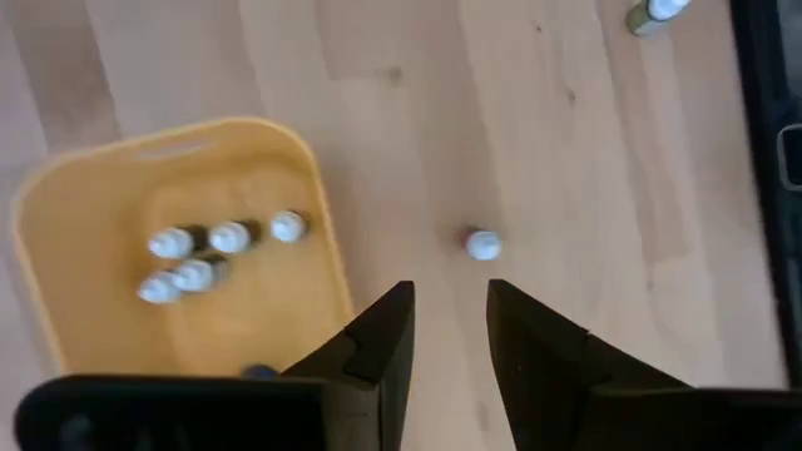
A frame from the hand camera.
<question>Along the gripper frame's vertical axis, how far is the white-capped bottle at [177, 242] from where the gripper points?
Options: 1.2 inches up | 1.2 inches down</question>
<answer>1.2 inches down</answer>
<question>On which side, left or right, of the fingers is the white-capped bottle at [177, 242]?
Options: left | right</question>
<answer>left</answer>
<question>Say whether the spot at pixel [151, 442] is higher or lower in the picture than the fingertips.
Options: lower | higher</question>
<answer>lower</answer>
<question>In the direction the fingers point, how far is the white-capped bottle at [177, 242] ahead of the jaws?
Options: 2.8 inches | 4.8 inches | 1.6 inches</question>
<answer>4.8 inches</answer>
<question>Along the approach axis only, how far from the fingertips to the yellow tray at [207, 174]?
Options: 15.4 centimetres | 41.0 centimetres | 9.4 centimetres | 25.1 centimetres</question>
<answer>15.4 centimetres</answer>
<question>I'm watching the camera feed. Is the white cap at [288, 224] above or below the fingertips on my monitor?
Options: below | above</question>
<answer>above</answer>
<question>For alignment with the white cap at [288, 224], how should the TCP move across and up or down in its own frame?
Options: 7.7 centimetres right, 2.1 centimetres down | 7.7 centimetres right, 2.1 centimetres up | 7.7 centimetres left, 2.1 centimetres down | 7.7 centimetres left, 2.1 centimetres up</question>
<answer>7.7 centimetres left, 2.1 centimetres down</answer>
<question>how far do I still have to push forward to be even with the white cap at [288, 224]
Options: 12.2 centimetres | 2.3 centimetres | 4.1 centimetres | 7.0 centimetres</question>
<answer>12.2 centimetres</answer>
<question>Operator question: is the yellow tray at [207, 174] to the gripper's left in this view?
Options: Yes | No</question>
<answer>Yes</answer>
